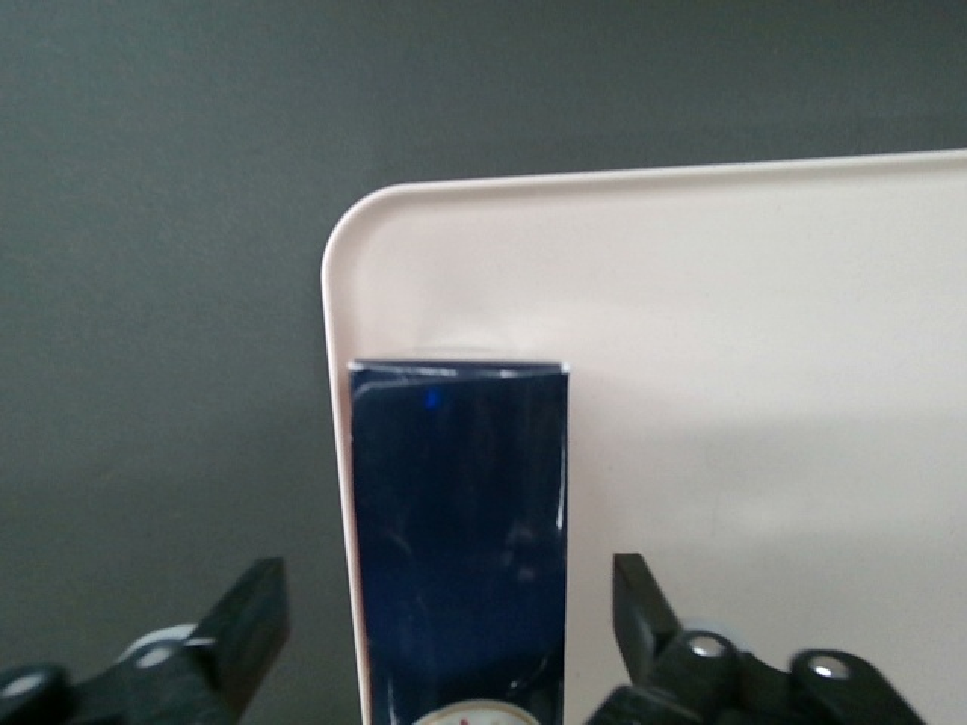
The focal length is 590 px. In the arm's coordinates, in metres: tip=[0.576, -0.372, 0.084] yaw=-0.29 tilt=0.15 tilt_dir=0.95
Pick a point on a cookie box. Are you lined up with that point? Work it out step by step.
Cookie box: pixel (457, 529)
Spot straight below the gripper: (445, 544)
Offset right in the picture ≈ 0.003 m
Offset up in the picture ≈ 0.004 m
Picture right, in the arm's axes = (cos(yaw), sin(yaw)) = (cos(-0.29), sin(-0.29)) = (0.958, -0.286)
Picture up, in the arm's axes = (-sin(yaw), cos(yaw)) = (0.286, 0.958)
Move = offset right × picture right + offset up × picture up = 0.003 × (0.958, -0.286) + 0.004 × (0.286, 0.958) = (0.004, 0.003) m
Target = tip + move = (0.576, -0.372) + (0.004, 0.003) = (0.580, -0.369) m
Distance to move = √(0.004² + 0.003²) = 0.005 m
Lined up (within 0.02 m)? 0.005 < 0.02, so yes
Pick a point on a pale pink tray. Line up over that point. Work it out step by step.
Pale pink tray: pixel (726, 333)
Spot straight below the gripper: (445, 544)
Offset right in the picture ≈ 0.104 m
Offset up in the picture ≈ 0.063 m
Picture right, in the arm's axes = (cos(yaw), sin(yaw)) = (cos(-0.29), sin(-0.29)) = (0.958, -0.286)
Picture up, in the arm's axes = (-sin(yaw), cos(yaw)) = (0.286, 0.958)
Move = offset right × picture right + offset up × picture up = 0.104 × (0.958, -0.286) + 0.063 × (0.286, 0.958) = (0.118, 0.031) m
Target = tip + move = (0.576, -0.372) + (0.118, 0.031) = (0.694, -0.341) m
Distance to move = √(0.118² + 0.031²) = 0.122 m
Lined up before the move (within 0.02 m)? 0.122 ≥ 0.02, so no
